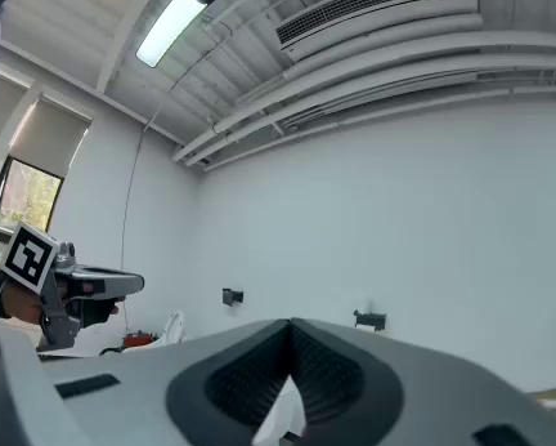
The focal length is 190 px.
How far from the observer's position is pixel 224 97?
1748mm

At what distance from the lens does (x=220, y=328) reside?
164.4cm

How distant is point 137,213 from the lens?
1951 mm

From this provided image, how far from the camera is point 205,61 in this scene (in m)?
1.327

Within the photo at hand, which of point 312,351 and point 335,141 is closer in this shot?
point 312,351

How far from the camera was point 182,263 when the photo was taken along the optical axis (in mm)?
2328

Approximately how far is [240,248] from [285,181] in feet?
2.409

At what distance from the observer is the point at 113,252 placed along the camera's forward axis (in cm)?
169.5

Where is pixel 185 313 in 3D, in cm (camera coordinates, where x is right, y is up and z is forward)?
(-108.4, -105.6, 204.5)

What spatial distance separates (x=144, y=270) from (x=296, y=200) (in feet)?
6.080

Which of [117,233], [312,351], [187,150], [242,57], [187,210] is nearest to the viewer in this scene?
[312,351]

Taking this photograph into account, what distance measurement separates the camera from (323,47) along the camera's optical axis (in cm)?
95.4

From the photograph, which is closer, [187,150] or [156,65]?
[156,65]

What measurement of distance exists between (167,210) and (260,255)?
146.7cm

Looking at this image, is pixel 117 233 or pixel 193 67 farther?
pixel 117 233

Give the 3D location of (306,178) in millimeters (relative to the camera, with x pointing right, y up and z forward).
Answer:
(232, 360, 1529)

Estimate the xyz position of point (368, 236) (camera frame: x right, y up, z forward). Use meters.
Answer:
(0.553, -0.083, 1.106)

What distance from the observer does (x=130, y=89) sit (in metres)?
1.582

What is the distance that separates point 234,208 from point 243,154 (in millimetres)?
606

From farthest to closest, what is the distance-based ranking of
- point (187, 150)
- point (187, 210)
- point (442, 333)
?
point (187, 210)
point (187, 150)
point (442, 333)

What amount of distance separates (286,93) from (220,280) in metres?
1.703

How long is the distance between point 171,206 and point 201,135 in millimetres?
1004

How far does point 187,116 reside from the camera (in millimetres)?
2024
